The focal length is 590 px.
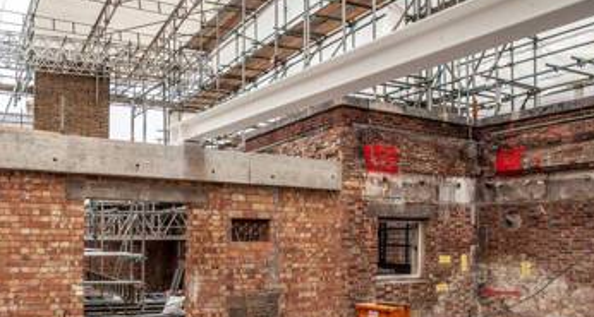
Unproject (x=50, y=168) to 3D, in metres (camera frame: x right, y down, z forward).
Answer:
(-3.28, 0.14, 7.53)

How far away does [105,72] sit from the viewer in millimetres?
17347

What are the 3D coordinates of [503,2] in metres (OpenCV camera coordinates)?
(1.71, -1.32, 5.25)

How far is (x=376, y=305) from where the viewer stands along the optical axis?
956 centimetres

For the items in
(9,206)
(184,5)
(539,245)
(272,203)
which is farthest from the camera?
(184,5)

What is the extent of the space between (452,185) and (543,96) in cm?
509

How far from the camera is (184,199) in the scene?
8822 mm

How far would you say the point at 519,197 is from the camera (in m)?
12.0

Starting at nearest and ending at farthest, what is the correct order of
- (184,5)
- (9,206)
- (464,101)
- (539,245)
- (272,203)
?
(9,206) < (272,203) < (539,245) < (464,101) < (184,5)

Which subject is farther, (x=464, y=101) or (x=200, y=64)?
(x=200, y=64)

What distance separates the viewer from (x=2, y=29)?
54.4 feet

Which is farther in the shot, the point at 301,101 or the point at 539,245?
the point at 539,245

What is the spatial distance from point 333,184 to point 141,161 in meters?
3.57

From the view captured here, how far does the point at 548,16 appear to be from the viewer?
505 cm

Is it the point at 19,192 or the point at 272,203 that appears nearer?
the point at 19,192

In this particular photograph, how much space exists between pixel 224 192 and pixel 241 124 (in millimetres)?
1318

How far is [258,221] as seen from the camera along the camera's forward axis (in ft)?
32.2

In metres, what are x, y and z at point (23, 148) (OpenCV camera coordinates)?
(-3.59, -0.13, 7.36)

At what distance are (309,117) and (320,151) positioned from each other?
2.47ft

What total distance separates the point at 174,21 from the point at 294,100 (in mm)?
11910

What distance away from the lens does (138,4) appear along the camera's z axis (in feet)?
57.2

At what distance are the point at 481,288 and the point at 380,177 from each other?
336 cm

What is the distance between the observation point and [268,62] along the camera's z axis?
1702cm
